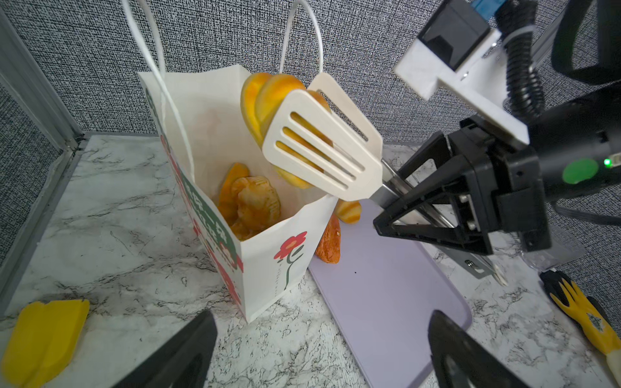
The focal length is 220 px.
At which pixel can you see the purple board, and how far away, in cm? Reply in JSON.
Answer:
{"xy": [386, 296], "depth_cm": 42.4}

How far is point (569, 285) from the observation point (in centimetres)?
52.7

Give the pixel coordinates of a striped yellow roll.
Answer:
(268, 97)

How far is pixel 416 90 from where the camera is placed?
138 mm

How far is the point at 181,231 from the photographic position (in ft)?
1.32

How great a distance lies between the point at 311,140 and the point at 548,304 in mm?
721

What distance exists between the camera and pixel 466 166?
0.14m

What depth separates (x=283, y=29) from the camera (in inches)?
18.29

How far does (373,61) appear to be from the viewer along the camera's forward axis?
569 millimetres

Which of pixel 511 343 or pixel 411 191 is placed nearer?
pixel 411 191

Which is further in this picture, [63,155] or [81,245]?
[63,155]

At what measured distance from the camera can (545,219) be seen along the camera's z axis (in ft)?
0.43

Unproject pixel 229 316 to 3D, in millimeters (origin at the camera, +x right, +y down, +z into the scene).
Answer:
(-144, 177, 347)

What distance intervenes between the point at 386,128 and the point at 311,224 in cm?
63.2

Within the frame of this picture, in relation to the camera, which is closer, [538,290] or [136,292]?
[136,292]

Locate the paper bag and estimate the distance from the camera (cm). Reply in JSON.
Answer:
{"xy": [268, 249], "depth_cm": 18.2}

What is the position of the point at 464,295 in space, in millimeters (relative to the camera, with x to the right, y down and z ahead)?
(316, 197, 474)

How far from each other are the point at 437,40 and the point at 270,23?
44.7 cm

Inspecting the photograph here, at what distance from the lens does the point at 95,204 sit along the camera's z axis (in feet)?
1.29

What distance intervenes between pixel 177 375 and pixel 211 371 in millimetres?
308
